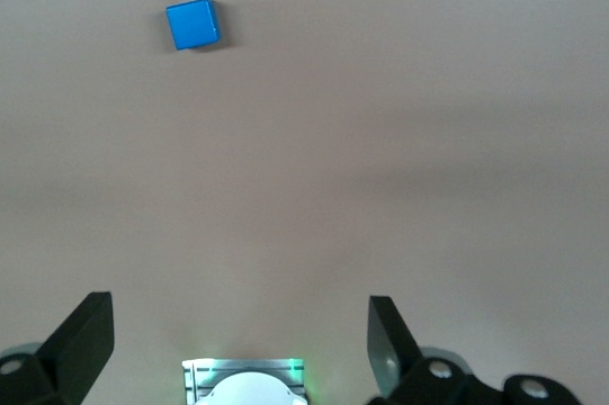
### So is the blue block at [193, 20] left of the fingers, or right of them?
Left.

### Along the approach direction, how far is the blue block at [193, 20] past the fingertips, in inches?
13.9 in.

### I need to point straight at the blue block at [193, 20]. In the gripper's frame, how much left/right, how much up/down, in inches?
Left by 3.1 in and up by 6.4 in.

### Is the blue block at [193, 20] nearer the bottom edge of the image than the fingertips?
No.

